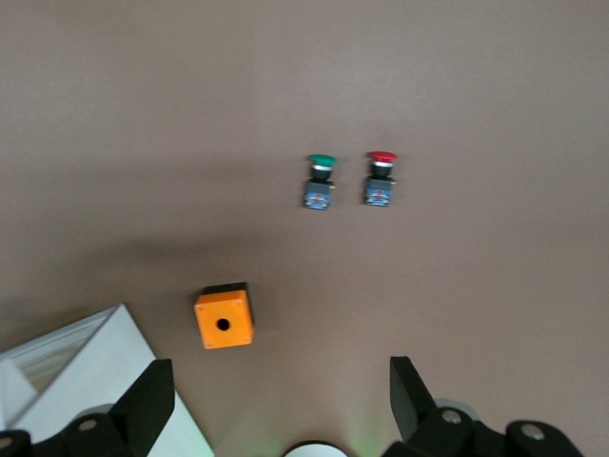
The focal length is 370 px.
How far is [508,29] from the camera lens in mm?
505

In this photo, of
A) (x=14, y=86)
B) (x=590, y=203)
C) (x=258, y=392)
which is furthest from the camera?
(x=258, y=392)

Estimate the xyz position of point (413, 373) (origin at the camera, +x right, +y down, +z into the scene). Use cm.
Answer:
(3.8, 5.1, 13.1)

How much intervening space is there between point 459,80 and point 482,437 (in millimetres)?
529

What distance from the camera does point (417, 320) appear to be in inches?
24.94

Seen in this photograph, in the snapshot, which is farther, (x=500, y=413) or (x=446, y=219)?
(x=500, y=413)

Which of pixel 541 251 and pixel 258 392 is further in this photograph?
pixel 258 392

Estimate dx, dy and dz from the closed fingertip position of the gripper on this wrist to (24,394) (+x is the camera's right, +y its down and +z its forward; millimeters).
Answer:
(-302, 123, 241)

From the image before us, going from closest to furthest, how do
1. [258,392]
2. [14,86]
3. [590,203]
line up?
[14,86] < [590,203] < [258,392]

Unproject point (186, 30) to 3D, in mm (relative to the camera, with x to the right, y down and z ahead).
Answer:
(-163, -271, 498)

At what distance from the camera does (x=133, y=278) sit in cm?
60.0

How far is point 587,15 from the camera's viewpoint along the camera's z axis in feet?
1.645

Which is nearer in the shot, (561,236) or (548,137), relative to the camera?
(548,137)

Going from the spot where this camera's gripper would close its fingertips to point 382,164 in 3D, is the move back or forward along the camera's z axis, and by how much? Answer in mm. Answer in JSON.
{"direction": "forward", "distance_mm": 366}

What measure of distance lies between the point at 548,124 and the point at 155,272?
649 mm

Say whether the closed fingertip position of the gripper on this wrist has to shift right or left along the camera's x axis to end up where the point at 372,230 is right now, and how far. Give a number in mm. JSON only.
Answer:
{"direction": "right", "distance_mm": 115}

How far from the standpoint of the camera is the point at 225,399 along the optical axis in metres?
0.674

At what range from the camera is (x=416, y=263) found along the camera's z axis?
0.603 m

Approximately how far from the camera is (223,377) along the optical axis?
65.9 centimetres

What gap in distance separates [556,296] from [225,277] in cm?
56.3

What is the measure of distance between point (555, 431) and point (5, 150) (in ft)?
2.282

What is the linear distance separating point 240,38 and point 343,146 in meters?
0.205

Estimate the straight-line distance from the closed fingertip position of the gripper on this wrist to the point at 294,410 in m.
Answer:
0.590

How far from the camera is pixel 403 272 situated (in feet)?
1.993

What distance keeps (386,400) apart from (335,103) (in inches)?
20.98

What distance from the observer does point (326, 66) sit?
514mm

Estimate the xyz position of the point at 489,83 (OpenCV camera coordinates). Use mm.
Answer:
(263, -211, 525)
